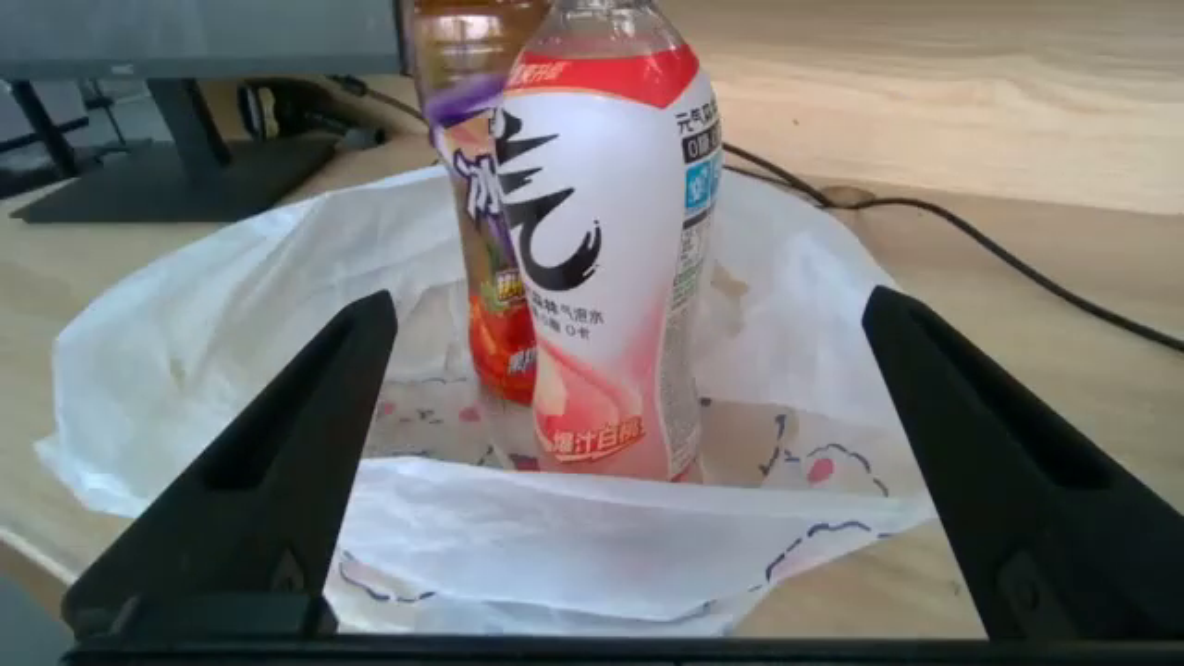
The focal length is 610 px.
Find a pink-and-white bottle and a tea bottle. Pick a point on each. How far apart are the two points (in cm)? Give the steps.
Pink-and-white bottle: at (611, 241), depth ≈ 15.7 cm
Tea bottle: at (470, 204), depth ≈ 24.4 cm
Offset in the image plane ≈ 6.1 cm
Depth offset = 24.4 − 15.7 = 8.7 cm
Straight-line distance = √(offset in the image plane² + depth offset²) = √(6.1² + 8.7²) = 10.6 cm
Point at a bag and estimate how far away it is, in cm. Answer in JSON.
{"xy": [224, 370], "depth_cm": 27.2}
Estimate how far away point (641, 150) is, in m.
0.14
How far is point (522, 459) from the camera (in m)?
0.27
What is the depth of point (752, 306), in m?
0.24
